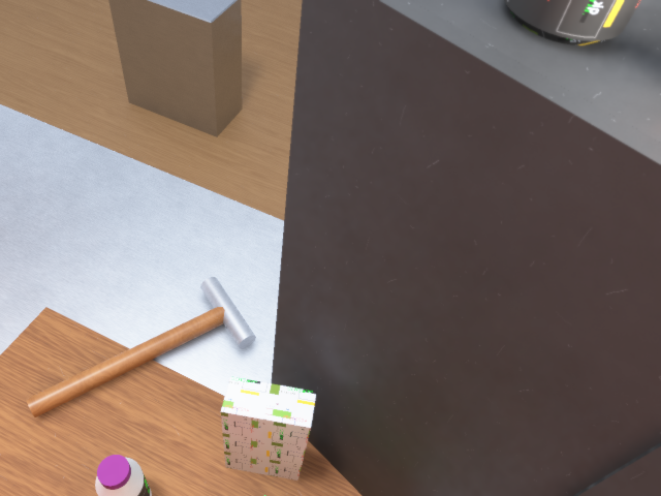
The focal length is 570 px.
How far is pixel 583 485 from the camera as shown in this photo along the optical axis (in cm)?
36.1

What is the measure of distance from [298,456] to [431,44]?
0.472 metres

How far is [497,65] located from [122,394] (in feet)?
2.062

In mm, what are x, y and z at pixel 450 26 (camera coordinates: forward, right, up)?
(265, 56, 103)

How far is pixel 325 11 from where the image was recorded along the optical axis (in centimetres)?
30.0

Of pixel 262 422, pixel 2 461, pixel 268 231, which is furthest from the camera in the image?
pixel 268 231

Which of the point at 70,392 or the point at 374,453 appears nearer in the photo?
the point at 374,453

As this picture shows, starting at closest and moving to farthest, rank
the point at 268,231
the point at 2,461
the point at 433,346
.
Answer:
the point at 433,346, the point at 2,461, the point at 268,231

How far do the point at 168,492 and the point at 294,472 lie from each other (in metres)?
0.145

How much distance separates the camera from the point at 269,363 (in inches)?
29.99

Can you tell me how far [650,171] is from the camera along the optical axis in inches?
8.80

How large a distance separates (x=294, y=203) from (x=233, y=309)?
386mm

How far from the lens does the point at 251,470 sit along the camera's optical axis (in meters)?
0.666

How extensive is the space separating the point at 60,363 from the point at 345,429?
1.271ft

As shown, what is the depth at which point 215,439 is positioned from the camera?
2.264ft

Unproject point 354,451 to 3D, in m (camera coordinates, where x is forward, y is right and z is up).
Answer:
(0.610, 0.026, -0.218)

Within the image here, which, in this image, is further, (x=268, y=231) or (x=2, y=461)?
(x=268, y=231)

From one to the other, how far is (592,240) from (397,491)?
0.418m

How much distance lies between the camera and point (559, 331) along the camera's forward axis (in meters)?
0.304

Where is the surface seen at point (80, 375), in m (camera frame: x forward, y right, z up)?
(0.694, -0.307, -0.156)

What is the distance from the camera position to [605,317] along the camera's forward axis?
0.910 feet

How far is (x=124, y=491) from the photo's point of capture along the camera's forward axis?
0.564 m

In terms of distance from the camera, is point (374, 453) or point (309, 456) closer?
point (374, 453)
